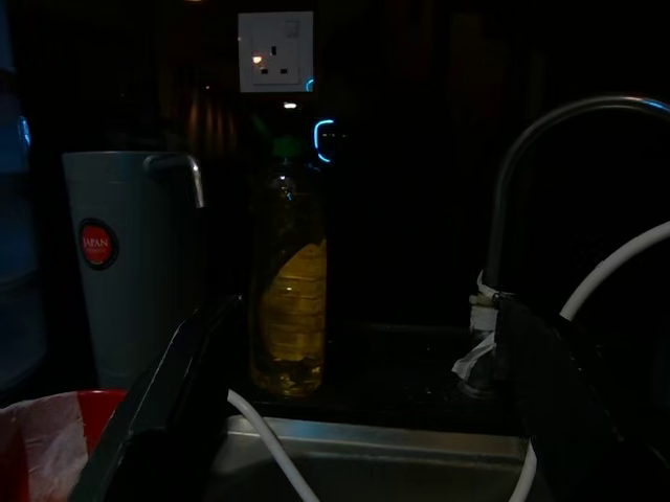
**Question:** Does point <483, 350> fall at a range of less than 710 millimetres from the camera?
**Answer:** Yep

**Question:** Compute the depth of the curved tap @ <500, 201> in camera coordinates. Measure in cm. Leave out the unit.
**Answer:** 39.4

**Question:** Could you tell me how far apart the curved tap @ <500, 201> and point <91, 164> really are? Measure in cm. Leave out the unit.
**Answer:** 37.7

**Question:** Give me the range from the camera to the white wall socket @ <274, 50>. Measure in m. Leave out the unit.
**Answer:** 0.461

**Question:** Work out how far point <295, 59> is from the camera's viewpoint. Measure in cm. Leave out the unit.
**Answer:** 45.9

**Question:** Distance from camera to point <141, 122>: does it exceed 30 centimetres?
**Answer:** Yep

